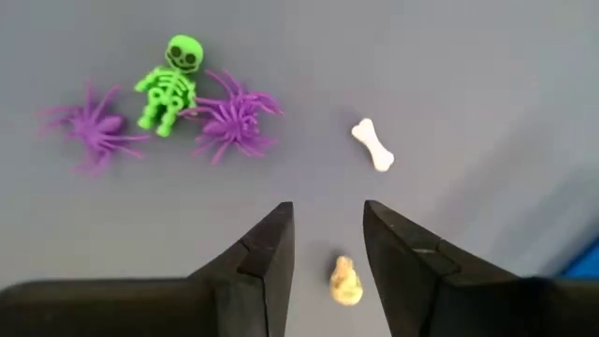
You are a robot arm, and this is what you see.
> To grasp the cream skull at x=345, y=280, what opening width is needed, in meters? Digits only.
0.015
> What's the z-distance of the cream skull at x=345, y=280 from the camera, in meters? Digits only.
0.148
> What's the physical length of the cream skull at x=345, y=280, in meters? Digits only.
0.024
